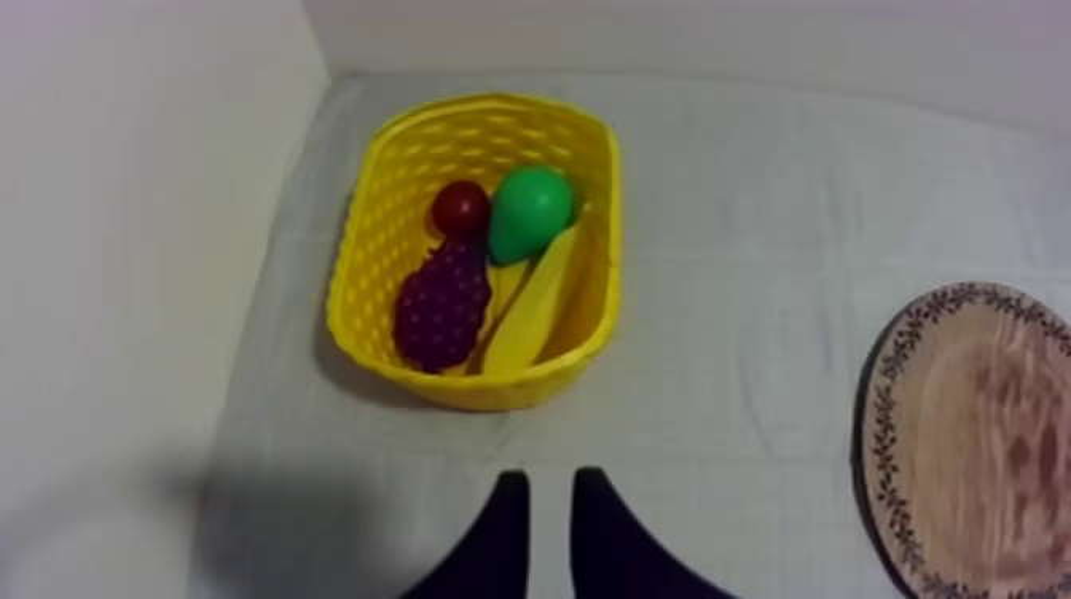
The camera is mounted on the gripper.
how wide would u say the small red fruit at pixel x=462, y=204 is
4.6 cm.

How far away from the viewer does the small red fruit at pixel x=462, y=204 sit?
48.5 cm.

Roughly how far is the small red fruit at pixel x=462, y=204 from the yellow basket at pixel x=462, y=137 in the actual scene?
5.4 cm.

